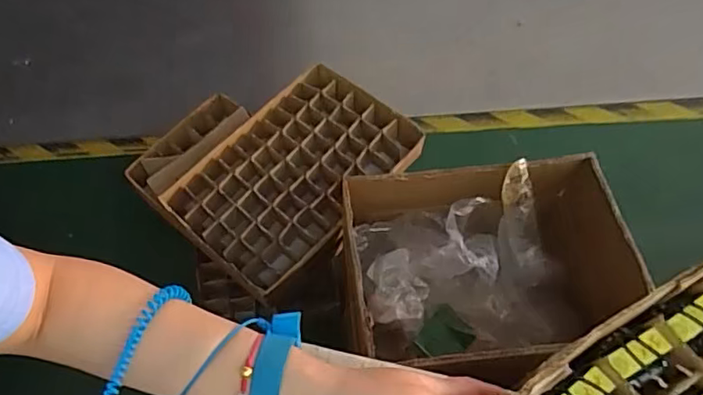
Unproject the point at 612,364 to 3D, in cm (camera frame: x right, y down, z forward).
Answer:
(16.1, 10.4, 37.3)

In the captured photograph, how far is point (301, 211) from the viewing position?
926mm

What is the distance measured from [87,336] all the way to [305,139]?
0.69 metres

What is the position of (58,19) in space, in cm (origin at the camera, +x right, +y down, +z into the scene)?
(-85.6, -52.1, 152.4)

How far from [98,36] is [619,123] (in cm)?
140.7

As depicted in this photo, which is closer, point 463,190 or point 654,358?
point 654,358

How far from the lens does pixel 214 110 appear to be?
1105mm

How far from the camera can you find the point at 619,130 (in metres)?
1.32

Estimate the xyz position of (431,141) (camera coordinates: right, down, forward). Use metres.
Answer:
(0.180, -0.132, 1.314)

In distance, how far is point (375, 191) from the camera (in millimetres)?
780

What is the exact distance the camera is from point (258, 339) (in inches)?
14.46

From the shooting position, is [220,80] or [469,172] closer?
[469,172]

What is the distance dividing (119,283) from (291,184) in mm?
578

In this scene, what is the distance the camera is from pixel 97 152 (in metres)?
1.24

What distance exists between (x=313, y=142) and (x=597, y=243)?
54.1cm

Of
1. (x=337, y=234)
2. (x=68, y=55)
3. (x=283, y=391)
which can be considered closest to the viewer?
(x=283, y=391)

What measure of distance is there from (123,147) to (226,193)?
443 mm

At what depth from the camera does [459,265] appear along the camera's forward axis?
2.285 ft

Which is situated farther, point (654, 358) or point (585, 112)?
point (585, 112)

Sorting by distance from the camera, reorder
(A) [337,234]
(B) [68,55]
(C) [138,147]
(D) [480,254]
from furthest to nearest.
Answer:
(B) [68,55], (C) [138,147], (A) [337,234], (D) [480,254]

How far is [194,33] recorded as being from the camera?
1.54 m

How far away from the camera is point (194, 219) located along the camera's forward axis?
994 mm

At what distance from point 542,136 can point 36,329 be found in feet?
3.86
